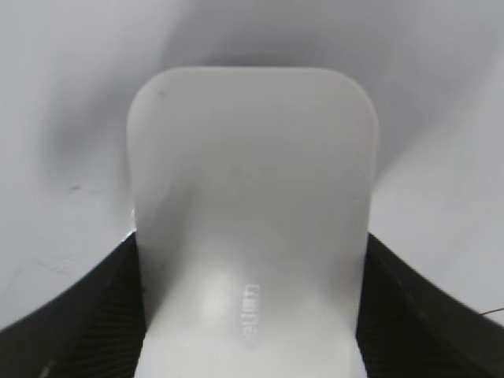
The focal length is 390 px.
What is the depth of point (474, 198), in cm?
15.1
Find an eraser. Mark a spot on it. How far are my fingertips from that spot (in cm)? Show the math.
Where the fingertips would meet: at (250, 255), depth ≈ 12.1 cm
Eraser: at (252, 197), depth ≈ 9.8 cm
Ahead = object depth - fingertip depth = 9.8 - 12.1 = -2.3 cm
Right of the fingertips ≈ 0.1 cm
Down from the fingertips ≈ -2.0 cm
Total distance = √(ahead² + right² + down²) = √((-2.3)² + 0.1² + (-2.0)²) = 3.0 cm
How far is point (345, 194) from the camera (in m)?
0.098
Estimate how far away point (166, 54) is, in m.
0.127
